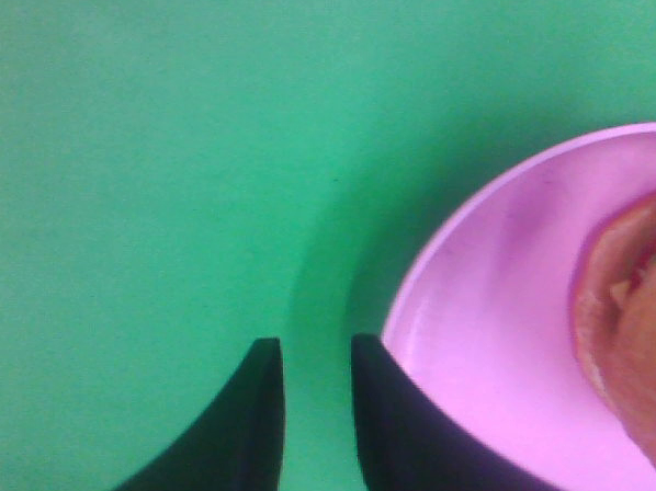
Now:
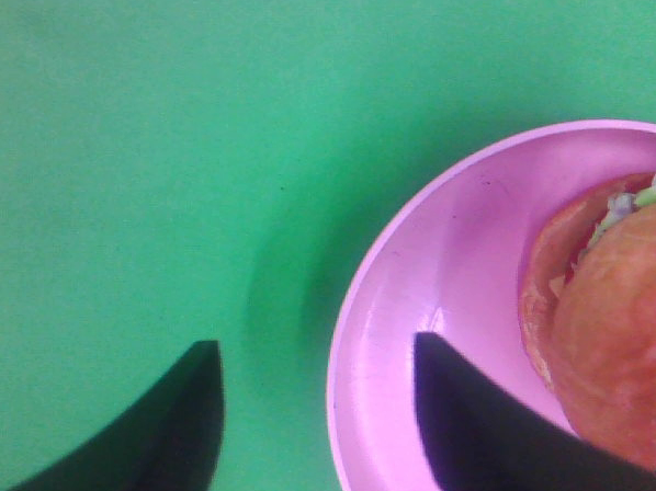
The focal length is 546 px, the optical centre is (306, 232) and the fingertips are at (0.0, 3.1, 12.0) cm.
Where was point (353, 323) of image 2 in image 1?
[403, 321]
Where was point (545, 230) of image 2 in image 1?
[606, 234]
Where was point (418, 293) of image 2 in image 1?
[468, 293]
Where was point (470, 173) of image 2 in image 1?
[531, 172]
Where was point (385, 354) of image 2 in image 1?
[432, 353]
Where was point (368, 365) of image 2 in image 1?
[414, 363]
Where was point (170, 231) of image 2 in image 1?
[222, 221]
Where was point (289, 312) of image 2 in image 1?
[333, 308]
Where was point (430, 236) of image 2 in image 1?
[484, 234]
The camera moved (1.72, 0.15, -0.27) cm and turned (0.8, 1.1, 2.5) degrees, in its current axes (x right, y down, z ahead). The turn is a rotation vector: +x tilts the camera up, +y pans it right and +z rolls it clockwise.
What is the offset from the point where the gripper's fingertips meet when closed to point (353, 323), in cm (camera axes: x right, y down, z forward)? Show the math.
Match in image 1: (403, 321)
Lens distortion: small
With the camera's turn undone = (403, 321) rotated by (-0.8, -1.1, -2.5) degrees = (396, 324)
Shift in x = 396 - 353 = 43 px
Pixels from centre = 396 - 306 = 90 px
Depth = (focal length * move right - pixels from centre * move ahead) / shift = (546 * 1.72 - 90 * (-0.27)) / 43 = (939.12 - (-24.3)) / 43 = 963.42 / 43 = 22.4 cm
Right of the camera = (x - centre x) * depth / focal length = (353 - 306) * 22.4 / 546 = 1.9 cm
Down from the camera = (y - centre y) * depth / focal length = (323 - 232) * 22.4 / 546 = 3.7 cm
From the fingertips = (right, down, depth) - fingertips = (1.9, 3.7, 22.4) - (0.0, 3.1, 12.0) = (1.9, 0.6, 10.4) cm
If I closed now, would that point be between the fingertips? no
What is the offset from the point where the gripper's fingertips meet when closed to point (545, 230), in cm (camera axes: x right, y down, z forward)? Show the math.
Match in image 1: (606, 234)
Lens distortion: small
With the camera's turn undone = (606, 234) rotated by (-0.8, -1.1, -2.5) degrees = (592, 229)
Shift in x = 592 - 545 = 47 px
Pixels from centre = 592 - 306 = 286 px
Depth = (focal length * move right - pixels from centre * move ahead) / shift = (546 * 1.72 - 286 * (-0.27)) / 47 = (939.12 - (-77.22)) / 47 = 1016.34 / 47 = 21.6 cm
Right of the camera = (x - centre x) * depth / focal length = (545 - 306) * 21.6 / 546 = 9.5 cm
Down from the camera = (y - centre y) * depth / focal length = (230 - 232) * 21.6 / 546 = -0.1 cm
From the fingertips = (right, down, depth) - fingertips = (9.5, -0.1, 21.6) - (0.0, 3.1, 12.0) = (9.5, -3.2, 9.6) cm
If I closed now, would that point be between the fingertips? no
